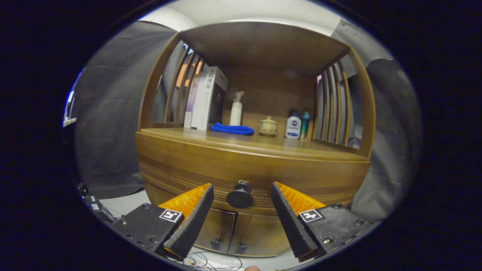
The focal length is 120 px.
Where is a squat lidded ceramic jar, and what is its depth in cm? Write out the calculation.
Pixel: (267, 124)
Edge pixels: (258, 124), (277, 127)
Apparent size = √((277 − 258)² + (127 − 124)²) = 19 px
Physical size ≈ 7.3 cm
Distance from the camera = focal length × physical size ÷ apparent size = 120 × 7.3 ÷ 19 = 46.1 cm
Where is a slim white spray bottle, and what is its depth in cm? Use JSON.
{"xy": [236, 109], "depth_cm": 48.1}
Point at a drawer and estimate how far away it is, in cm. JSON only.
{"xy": [211, 165], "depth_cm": 18.9}
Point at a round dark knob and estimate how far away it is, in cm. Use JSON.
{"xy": [239, 197], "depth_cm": 14.8}
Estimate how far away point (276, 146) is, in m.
0.228
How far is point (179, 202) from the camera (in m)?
0.086
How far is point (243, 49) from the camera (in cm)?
34.8
